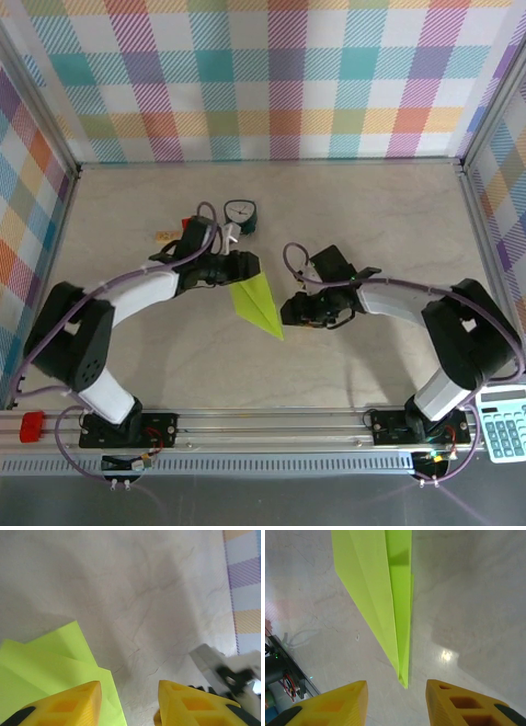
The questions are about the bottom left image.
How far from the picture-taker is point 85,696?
0.072 meters

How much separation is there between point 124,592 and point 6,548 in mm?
132

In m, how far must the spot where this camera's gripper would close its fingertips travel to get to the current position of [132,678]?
0.133

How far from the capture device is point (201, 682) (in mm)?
367

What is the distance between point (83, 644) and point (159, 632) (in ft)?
0.451

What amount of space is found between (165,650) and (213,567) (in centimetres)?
33.0

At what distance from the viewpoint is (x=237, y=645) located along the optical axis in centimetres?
61.8

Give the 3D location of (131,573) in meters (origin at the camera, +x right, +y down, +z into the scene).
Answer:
(0.005, -0.079, 0.231)

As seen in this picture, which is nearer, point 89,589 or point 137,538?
point 89,589

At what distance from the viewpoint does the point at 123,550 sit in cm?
22.3

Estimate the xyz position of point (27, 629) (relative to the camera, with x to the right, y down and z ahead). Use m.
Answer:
(-0.089, 0.001, 0.140)

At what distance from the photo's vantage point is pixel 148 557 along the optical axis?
25.9cm

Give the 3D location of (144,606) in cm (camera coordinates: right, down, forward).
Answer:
(2.4, -3.4, 24.6)

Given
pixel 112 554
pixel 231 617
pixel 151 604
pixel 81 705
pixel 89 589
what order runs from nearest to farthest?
pixel 81 705 → pixel 89 589 → pixel 112 554 → pixel 151 604 → pixel 231 617

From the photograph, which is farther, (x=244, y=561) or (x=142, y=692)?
(x=244, y=561)

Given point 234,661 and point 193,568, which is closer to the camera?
point 234,661

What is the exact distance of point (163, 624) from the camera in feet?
0.911

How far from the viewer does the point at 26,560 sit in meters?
0.143

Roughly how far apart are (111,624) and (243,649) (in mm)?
625

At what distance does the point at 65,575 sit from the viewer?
0.166 m

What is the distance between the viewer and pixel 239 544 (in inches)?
22.28

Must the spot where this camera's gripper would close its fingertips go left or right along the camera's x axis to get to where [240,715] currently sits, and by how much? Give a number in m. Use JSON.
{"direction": "right", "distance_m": 0.040}

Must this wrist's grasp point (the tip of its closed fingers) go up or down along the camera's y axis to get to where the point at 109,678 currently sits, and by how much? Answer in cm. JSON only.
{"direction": "down", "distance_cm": 2.5}

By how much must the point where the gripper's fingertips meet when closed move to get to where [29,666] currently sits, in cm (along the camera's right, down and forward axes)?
(-8.8, -0.2, 4.7)

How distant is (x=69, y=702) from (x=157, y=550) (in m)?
0.275

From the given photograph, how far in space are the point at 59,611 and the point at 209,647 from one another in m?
0.161

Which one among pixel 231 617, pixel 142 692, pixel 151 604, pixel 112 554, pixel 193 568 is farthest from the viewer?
pixel 231 617
